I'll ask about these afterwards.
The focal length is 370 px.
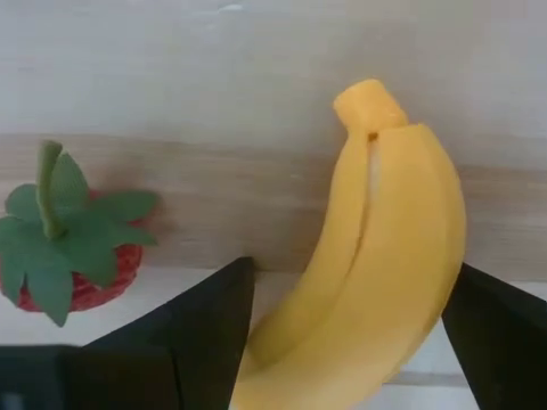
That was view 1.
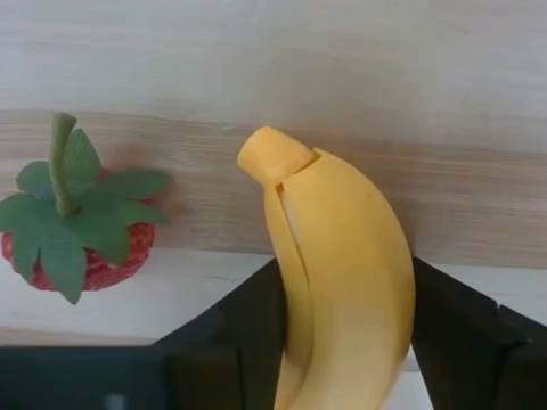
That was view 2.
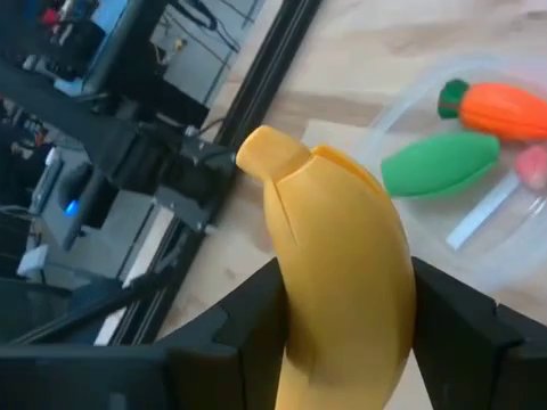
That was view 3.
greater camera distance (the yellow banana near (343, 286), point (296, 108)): point (296, 108)
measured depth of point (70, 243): 83.8 cm
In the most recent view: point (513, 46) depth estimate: 30.3 cm
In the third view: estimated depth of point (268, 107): 55.7 cm
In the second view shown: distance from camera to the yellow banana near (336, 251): 7.3 cm
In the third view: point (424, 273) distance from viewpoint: 8.8 cm
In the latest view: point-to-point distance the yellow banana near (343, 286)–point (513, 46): 33.7 cm
